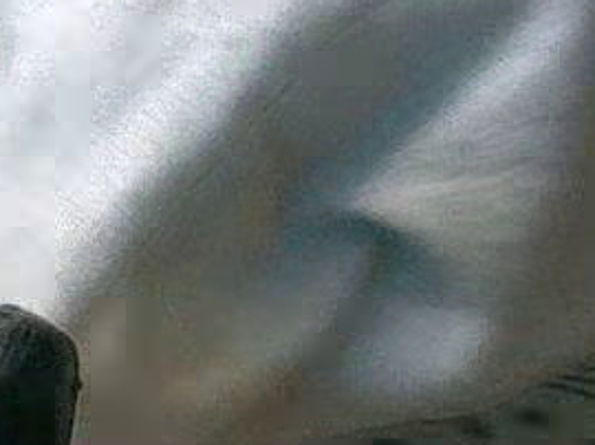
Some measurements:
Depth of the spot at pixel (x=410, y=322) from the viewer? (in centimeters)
roughly 11.4cm
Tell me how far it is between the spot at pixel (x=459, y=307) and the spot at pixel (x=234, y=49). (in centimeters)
roughly 4.2cm
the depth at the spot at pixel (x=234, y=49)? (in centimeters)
roughly 10.1cm
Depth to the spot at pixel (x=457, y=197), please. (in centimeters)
roughly 10.7cm
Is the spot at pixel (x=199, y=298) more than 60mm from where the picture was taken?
yes
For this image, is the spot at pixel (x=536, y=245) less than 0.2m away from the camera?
yes
